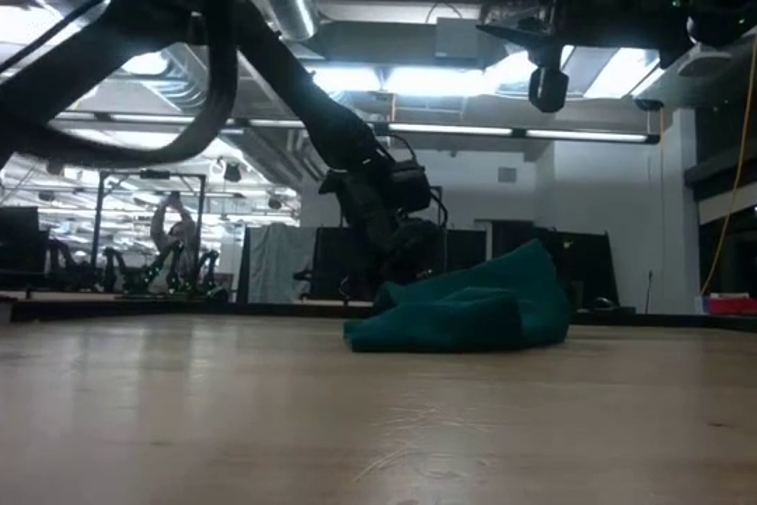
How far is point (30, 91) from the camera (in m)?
0.42
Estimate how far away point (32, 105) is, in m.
0.42
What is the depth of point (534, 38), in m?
0.46
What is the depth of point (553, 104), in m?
0.49
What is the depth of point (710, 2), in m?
0.44
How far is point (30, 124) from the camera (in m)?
0.42
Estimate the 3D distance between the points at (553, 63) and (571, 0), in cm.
6.2
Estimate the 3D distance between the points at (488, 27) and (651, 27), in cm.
16.2
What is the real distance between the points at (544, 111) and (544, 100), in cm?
1.3
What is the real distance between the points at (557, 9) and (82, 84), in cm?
47.2
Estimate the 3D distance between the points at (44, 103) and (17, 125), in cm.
3.0
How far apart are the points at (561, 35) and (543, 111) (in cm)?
7.5
